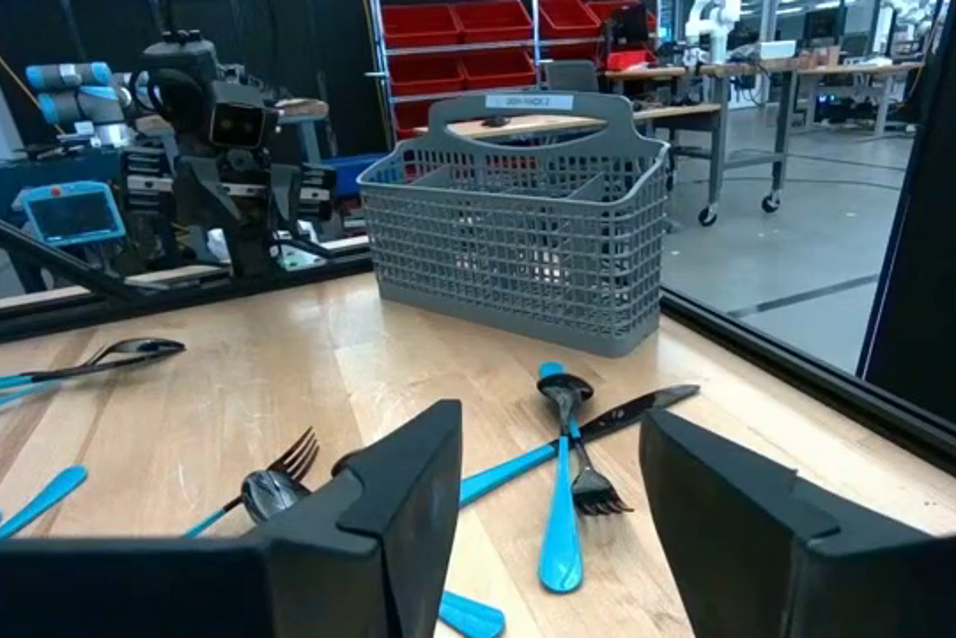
The end effector points straight at the blue handle at (68, 479) after shifting 0.303 m left and 0.176 m down.
For the light-blue handle at (482, 614) versus the fork at (305, 445), the item nearer the tool tip is the light-blue handle.
The knife at (618, 417) lies to the gripper's right.
